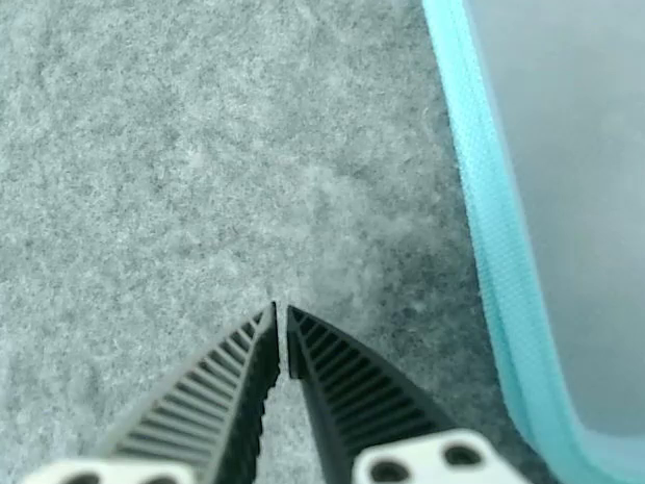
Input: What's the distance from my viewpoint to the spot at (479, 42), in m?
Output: 0.140 m
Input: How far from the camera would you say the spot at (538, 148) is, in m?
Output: 0.133 m
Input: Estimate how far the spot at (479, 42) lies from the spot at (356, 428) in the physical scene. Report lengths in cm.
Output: 11.6 cm
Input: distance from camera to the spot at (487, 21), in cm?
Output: 14.2 cm
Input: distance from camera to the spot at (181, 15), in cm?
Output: 17.3 cm
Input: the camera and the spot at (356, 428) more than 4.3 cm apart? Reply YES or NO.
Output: YES
